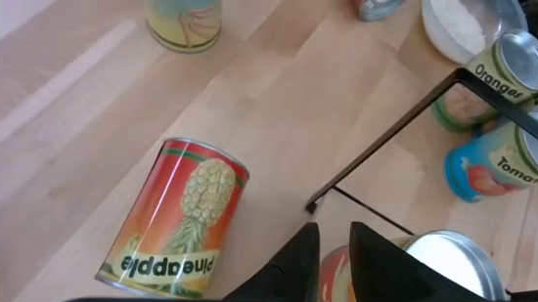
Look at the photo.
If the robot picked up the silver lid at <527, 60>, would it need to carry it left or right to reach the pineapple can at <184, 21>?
left
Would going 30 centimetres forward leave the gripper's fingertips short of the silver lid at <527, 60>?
No.
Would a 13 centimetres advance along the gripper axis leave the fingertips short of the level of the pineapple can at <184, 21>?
Yes.
